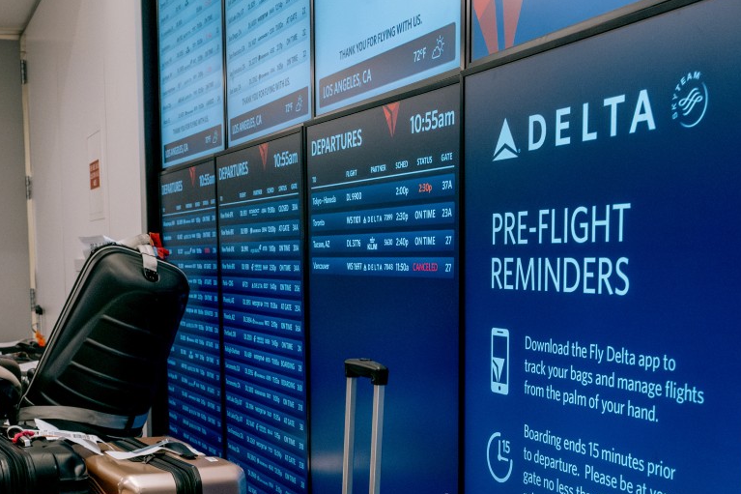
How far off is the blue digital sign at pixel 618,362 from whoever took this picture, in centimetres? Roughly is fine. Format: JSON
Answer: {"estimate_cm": 171}
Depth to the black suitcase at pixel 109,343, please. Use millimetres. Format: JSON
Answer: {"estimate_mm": 3178}
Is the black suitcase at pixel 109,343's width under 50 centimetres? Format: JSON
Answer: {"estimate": true}
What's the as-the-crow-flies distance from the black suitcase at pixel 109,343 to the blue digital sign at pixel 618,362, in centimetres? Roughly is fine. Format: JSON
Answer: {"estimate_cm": 171}
